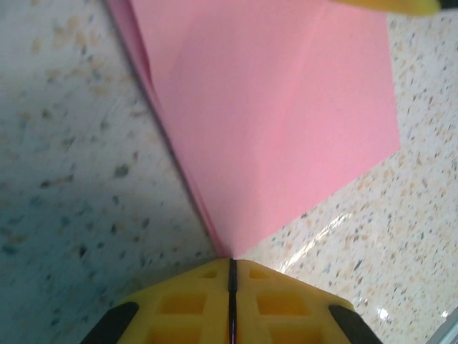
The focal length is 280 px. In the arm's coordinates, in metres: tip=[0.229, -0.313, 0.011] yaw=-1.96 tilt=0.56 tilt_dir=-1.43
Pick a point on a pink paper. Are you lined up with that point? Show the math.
Pink paper: pixel (270, 92)
Going straight down, the gripper lands at: (230, 271)
Gap right in the image ≈ 0.015 m
Gap up in the image ≈ 0.059 m
Image right, in the arm's axes = (cos(yaw), sin(yaw)) = (cos(-1.96), sin(-1.96)) = (-0.379, -0.925)
Image up, in the arm's axes = (-sin(yaw), cos(yaw)) = (0.925, -0.379)
Move = gap right * image right + gap up * image up = 0.015 * (-0.379, -0.925) + 0.059 * (0.925, -0.379) = (0.049, -0.036) m
New position = tip + move = (0.229, -0.313) + (0.049, -0.036) = (0.278, -0.349) m
Length of the move = sqrt(0.049^2 + (-0.036)^2) = 0.061 m
Lined up (within 0.02 m)? 0.061 >= 0.02, so no
